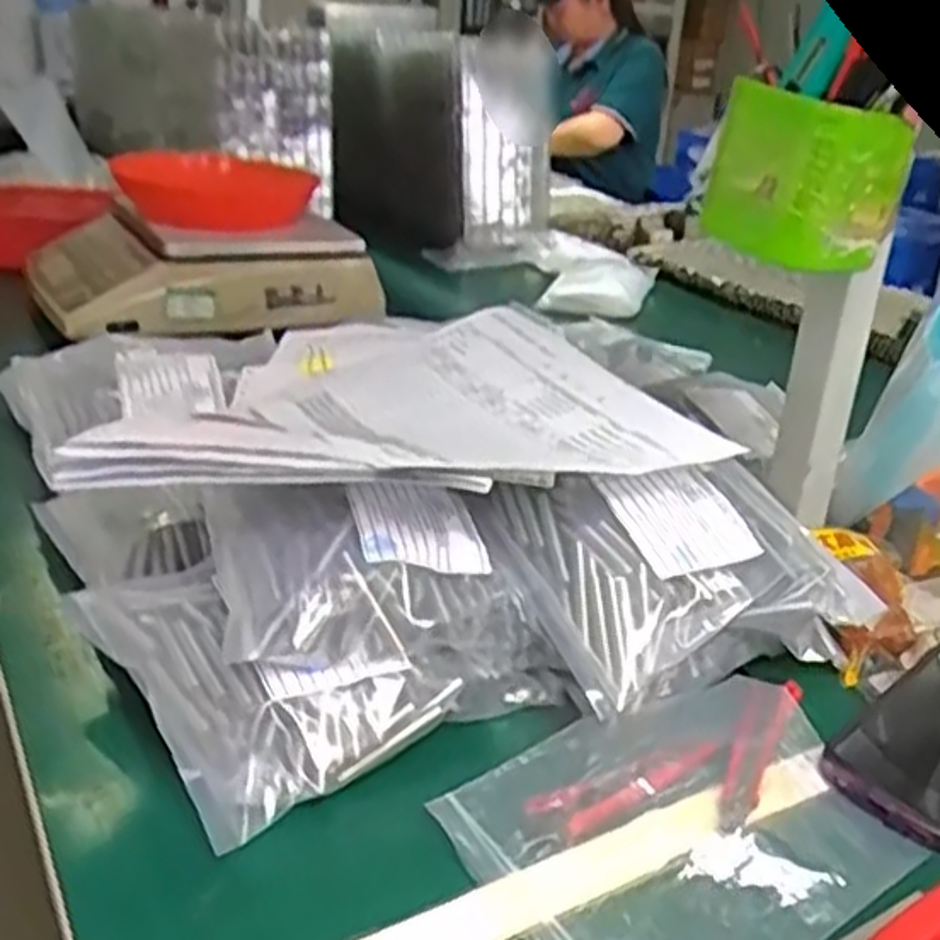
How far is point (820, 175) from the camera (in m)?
0.51
